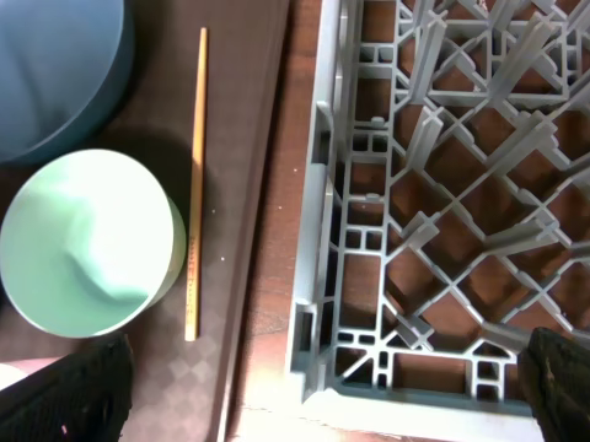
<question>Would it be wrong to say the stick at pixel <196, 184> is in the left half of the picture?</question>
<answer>No</answer>
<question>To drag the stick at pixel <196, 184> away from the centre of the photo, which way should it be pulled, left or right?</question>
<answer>Left</answer>
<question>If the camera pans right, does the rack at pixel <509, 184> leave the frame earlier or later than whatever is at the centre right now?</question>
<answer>Later</answer>
